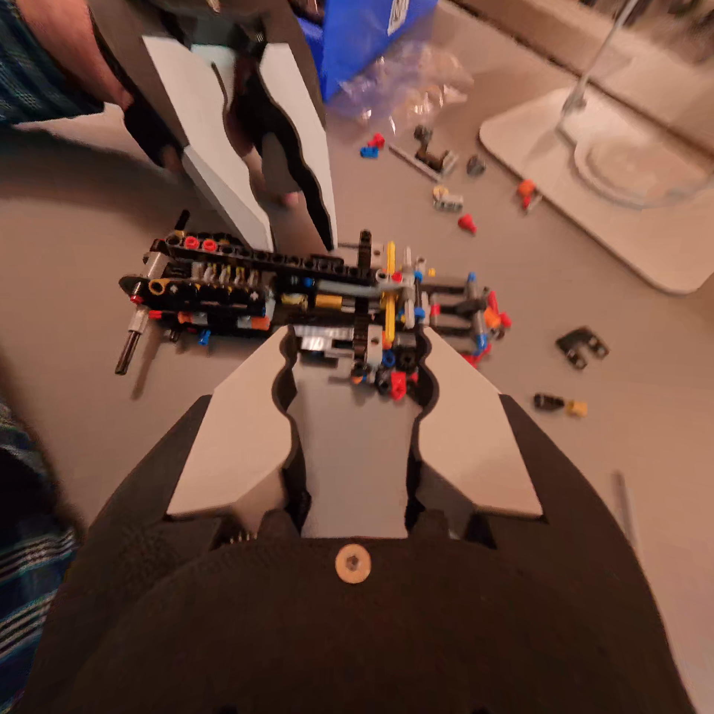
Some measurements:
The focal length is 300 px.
### Which is the more faraway one, the surface at (682, 640) or the surface at (47, 105)?
surface at (47, 105)

### How far does the camera sit from the surface at (405, 451)? (Unit: millimeters) Leave out the unit.
167

### From where this photo was taken, how far away is the surface at (127, 215)? (Unit: millimeters) Leave out the unit.
208

